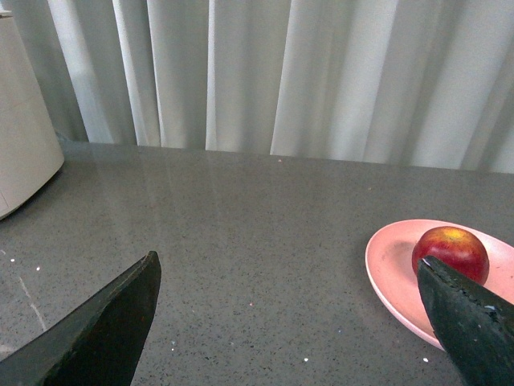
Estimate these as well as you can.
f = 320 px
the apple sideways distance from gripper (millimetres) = 217 right
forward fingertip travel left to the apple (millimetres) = 212
